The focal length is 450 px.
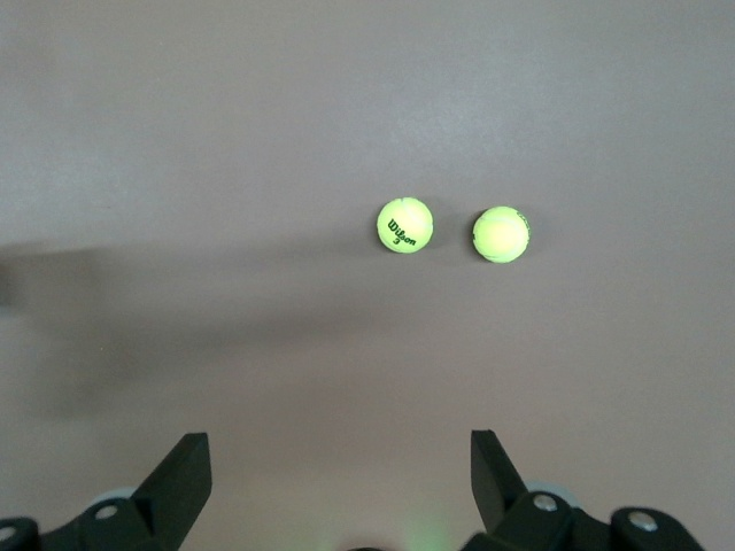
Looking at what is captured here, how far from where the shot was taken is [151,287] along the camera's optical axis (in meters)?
0.606

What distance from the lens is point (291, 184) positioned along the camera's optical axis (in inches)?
22.37

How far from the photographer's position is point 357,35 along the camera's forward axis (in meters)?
0.526

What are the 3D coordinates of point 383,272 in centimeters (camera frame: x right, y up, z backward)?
(1.7, 0.6, -58.9)

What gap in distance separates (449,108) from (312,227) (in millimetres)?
226

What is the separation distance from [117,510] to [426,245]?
0.502 meters

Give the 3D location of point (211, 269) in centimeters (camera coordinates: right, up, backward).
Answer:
(-21.3, 1.1, -59.7)

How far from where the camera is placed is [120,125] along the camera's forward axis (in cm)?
56.0

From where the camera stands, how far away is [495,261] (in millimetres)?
536

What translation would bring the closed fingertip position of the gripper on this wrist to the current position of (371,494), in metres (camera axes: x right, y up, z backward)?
(0.013, -0.267, -0.502)

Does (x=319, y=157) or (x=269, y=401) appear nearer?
(x=319, y=157)

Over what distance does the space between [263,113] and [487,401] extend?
1.598 ft

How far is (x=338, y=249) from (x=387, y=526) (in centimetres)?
43.4

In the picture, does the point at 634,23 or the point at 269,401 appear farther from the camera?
the point at 269,401

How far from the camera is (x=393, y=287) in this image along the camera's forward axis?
1.946 ft

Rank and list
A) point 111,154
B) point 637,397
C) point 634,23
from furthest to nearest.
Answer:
point 637,397 → point 111,154 → point 634,23

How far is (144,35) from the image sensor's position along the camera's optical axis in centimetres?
53.5

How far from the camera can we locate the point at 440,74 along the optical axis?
1.744 ft

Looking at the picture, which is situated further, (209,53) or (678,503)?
(678,503)

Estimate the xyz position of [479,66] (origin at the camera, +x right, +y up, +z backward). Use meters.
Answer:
(0.131, 0.253, -0.528)

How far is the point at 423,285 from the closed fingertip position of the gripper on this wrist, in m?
0.437

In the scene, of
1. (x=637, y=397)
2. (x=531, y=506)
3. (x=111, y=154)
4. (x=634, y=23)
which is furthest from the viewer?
(x=637, y=397)

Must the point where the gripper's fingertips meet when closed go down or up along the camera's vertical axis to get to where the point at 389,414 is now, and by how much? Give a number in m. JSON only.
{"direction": "down", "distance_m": 0.137}

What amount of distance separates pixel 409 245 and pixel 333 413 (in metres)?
0.279

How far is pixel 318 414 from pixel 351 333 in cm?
13.4

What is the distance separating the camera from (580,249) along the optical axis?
572 millimetres

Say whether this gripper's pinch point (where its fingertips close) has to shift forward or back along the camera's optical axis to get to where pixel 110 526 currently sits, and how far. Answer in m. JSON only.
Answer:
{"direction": "back", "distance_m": 0.065}
